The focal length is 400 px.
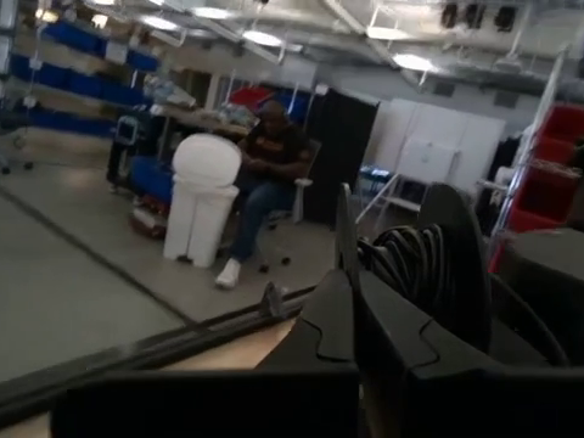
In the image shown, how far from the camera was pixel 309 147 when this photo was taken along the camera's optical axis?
3.046 m

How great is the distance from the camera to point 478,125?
12.843ft

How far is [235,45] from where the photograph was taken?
5533 millimetres

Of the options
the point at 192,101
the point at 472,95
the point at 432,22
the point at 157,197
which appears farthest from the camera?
the point at 472,95

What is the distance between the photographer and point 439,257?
13.6 centimetres

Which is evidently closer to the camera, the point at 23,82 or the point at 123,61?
the point at 23,82

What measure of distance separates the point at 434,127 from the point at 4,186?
13.419 ft

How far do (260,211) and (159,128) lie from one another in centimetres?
146.7

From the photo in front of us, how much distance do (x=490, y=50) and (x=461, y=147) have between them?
114.4cm

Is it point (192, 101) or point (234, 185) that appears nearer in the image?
point (234, 185)

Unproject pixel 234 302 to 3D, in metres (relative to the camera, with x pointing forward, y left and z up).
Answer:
(2.474, 0.354, -0.518)

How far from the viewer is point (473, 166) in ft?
12.749

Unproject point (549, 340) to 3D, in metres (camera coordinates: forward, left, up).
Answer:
(0.207, -0.144, -0.068)

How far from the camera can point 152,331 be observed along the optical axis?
6.407 ft

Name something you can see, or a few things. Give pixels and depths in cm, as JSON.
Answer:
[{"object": "puck", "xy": [458, 262], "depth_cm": 13.2}]

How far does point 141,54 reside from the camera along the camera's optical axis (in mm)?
5334

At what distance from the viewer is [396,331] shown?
2.76 inches

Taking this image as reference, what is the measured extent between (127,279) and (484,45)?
161.86 inches
